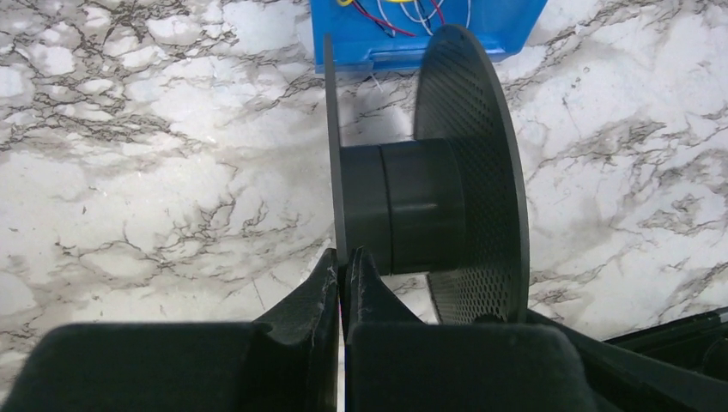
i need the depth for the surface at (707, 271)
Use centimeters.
39.0
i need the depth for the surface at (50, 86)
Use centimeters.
28.7
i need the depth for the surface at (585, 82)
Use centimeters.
34.3
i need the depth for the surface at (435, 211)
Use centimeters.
17.8
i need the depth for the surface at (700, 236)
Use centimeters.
38.2
